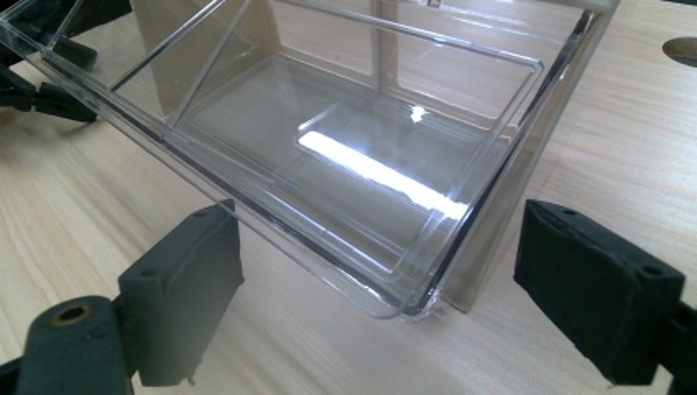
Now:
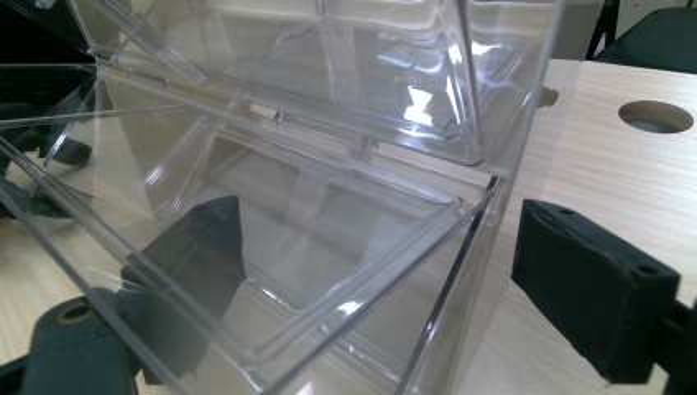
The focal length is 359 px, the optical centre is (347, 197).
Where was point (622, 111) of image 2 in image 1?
[666, 47]
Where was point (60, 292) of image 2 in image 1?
[72, 188]
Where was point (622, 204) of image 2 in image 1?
[660, 134]
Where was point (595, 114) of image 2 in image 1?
[637, 48]
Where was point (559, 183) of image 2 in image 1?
[595, 111]
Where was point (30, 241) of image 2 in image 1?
[36, 139]
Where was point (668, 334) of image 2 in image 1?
on the gripper
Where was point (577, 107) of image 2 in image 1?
[618, 41]
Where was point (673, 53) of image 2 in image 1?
out of view
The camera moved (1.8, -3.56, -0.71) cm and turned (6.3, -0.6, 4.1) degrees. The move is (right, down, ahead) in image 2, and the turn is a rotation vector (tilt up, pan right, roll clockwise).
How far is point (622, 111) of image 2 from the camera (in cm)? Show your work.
Same point in image 1: (666, 47)
Lens distortion: small
Corrected for the turn = (666, 47) rotated by (-6.3, 0.6, -4.1) degrees = (649, 69)
Parallax in y = 69 − 111 = -42 px
Pixels from centre = 69 − 197 = -128 px
Depth = (focal length × move down − pixels from centre × move ahead) / parallax = (359 × (-3.56) − (-128) × (-0.71)) / (-42) = (-1278.04 − 90.88) / (-42) = -1368.92 / (-42) = 32.6 cm
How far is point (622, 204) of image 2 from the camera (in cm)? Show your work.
Same point in image 1: (660, 134)
Lens distortion: small
Corrected for the turn = (660, 134) rotated by (-6.3, 0.6, -4.1) degrees = (658, 152)
Parallax in y = 152 − 204 = -52 px
Pixels from centre = 152 − 197 = -45 px
Depth = (focal length × move down − pixels from centre × move ahead) / parallax = (359 × (-3.56) − (-45) × (-0.71)) / (-52) = (-1278.04 − 31.95) / (-52) = -1309.99 / (-52) = 25.2 cm
